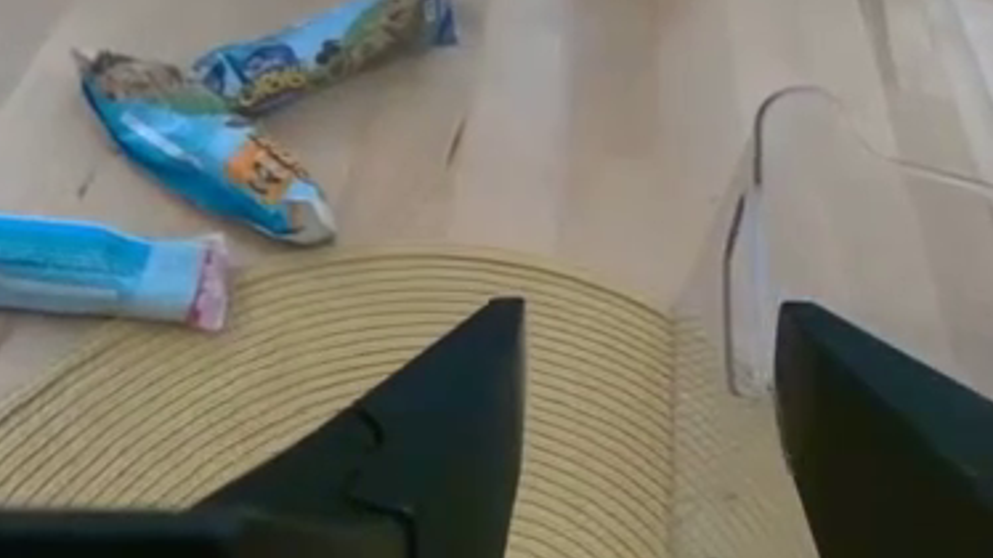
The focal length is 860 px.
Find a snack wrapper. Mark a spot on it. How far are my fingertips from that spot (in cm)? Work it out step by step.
Where the fingertips would meet: at (652, 353), depth ≈ 10.9 cm
Snack wrapper: at (197, 144), depth ≈ 33.2 cm
Ahead = object depth − fingertip depth = 33.2 − 10.9 = 22.3 cm
Right of the fingertips ≈ -15.5 cm
Down from the fingertips ≈ -4.3 cm
Total distance = √(ahead² + right² + down²) = √(22.3² + (-15.5)² + (-4.3)²) = 27.5 cm
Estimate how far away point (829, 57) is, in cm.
51.4
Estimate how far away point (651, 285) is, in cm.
37.3
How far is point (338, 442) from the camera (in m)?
0.067
